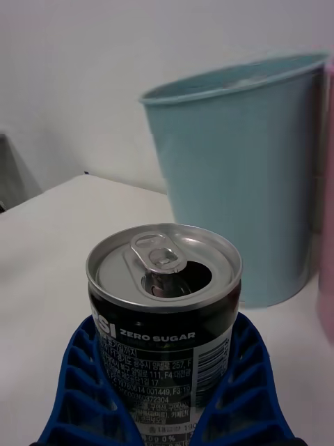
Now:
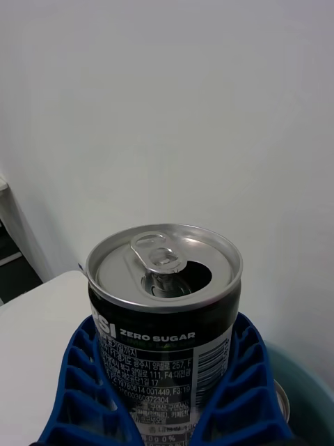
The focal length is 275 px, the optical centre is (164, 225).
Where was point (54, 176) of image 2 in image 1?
[57, 73]
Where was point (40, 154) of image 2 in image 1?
[40, 55]
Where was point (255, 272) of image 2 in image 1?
[244, 23]
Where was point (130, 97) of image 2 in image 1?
out of view
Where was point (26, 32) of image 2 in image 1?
out of view
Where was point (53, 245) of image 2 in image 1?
[57, 172]
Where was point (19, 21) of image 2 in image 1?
out of view
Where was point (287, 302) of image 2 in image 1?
[270, 32]
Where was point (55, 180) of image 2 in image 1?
[57, 77]
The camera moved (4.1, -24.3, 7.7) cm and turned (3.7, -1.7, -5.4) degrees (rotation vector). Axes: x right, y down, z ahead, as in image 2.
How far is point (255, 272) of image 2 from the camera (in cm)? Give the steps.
Match in image 1: (244, 23)
Lens distortion: too large to triangulate
Depth by eye ≈ 24.4 cm
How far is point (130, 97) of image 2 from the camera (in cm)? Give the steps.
Match in image 1: out of view, so can't triangulate
Depth by eye ≈ 28.3 cm
